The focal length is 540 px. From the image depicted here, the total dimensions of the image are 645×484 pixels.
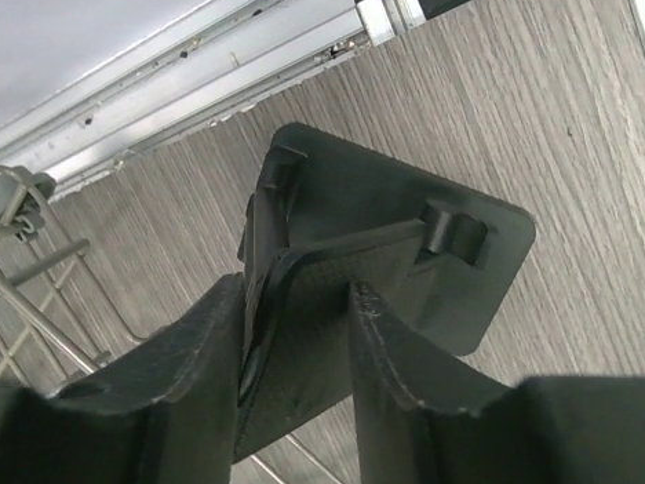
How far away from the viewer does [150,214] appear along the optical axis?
271 mm

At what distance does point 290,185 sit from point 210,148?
6.5cm

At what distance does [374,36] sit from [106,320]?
208 millimetres

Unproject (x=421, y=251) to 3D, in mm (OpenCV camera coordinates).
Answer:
(33, 3, 186)

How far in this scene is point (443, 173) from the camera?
0.734 ft

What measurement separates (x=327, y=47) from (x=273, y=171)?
0.247 feet

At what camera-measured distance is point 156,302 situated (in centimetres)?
28.8

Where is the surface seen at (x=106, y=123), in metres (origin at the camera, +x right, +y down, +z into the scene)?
(-0.126, -0.069, 0.308)

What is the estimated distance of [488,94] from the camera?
209 millimetres

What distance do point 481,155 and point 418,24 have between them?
0.198ft

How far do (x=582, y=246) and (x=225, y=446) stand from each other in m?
0.166

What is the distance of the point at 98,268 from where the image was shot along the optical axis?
29.1 cm

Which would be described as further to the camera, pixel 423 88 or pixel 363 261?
pixel 423 88

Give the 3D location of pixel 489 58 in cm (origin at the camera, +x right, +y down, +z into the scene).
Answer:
(6.4, -7.0, 20.5)

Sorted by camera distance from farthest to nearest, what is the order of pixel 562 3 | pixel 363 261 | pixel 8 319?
pixel 8 319
pixel 562 3
pixel 363 261

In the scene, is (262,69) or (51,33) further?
(262,69)

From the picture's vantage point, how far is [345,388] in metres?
0.168

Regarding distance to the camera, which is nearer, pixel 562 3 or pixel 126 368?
pixel 126 368

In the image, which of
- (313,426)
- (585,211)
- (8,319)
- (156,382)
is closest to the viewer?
(156,382)

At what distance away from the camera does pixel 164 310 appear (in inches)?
11.36

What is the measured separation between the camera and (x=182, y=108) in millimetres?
268

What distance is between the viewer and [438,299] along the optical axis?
21.4 centimetres

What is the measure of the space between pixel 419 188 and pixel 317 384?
0.286ft
